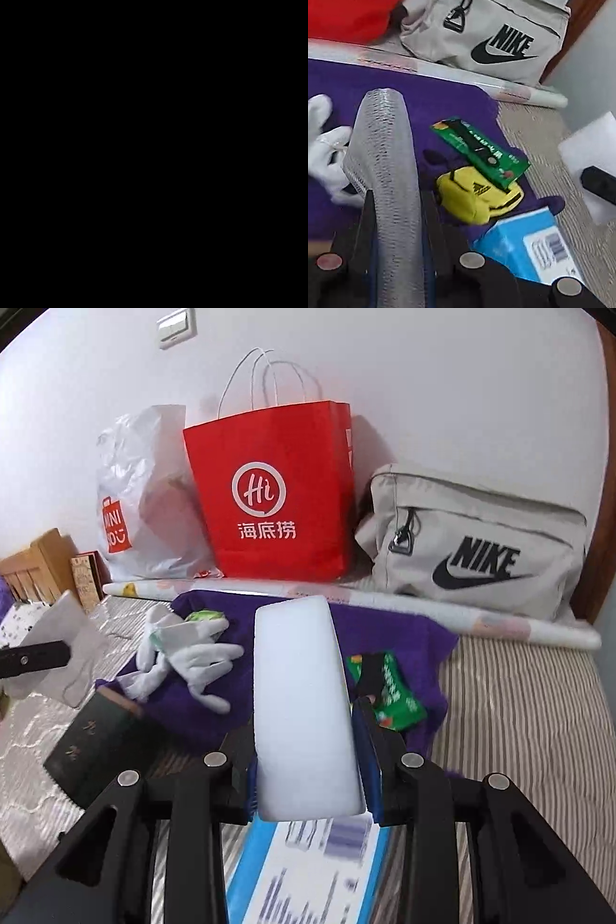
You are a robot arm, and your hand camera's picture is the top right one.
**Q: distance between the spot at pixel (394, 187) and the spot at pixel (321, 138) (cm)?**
About 15.3 cm

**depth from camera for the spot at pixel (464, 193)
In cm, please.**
About 29.8 cm

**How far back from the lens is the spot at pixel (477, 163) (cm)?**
About 36.9 cm

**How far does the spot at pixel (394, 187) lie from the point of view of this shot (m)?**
About 0.115 m

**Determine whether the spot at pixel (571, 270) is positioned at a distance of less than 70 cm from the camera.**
Yes

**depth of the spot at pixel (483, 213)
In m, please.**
About 0.296 m

